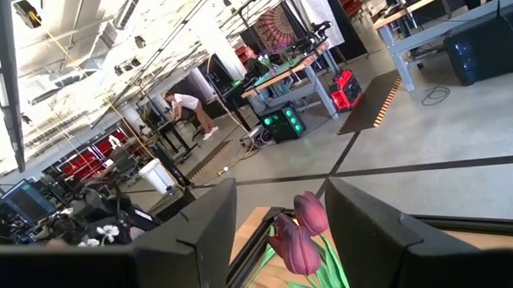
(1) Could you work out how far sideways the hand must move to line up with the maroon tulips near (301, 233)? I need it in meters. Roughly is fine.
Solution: right: 0.03 meters
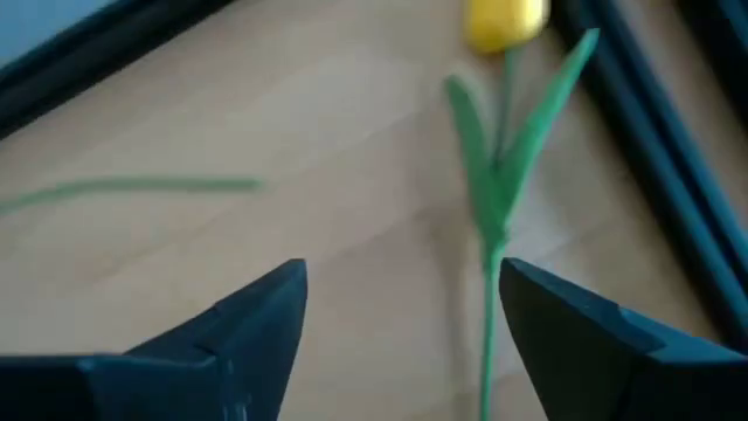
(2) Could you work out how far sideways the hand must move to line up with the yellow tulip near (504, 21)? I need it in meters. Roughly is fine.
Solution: right: 0.05 meters
